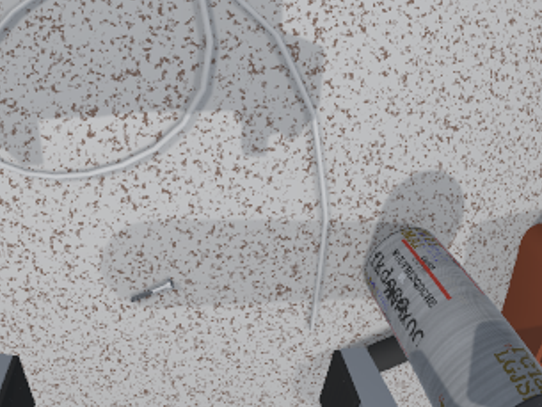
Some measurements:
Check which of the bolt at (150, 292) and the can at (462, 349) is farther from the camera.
bolt
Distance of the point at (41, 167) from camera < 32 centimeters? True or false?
True
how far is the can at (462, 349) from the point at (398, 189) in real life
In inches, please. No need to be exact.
4
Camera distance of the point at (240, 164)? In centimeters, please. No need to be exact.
21
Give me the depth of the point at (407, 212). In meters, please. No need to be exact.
0.25
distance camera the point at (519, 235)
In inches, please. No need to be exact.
11
